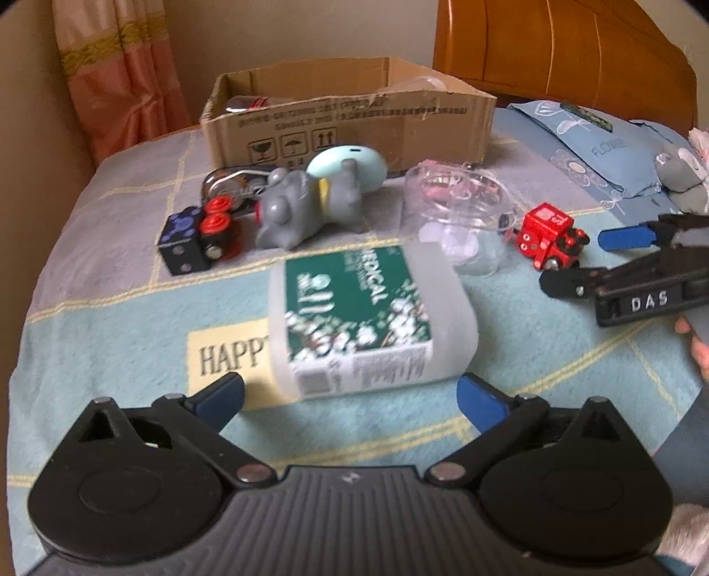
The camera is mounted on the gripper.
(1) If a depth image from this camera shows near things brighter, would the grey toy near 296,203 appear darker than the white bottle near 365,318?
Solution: Yes.
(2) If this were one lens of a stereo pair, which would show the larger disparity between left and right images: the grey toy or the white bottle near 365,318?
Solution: The white bottle.
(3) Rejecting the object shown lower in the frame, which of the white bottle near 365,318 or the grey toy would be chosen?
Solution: The grey toy.
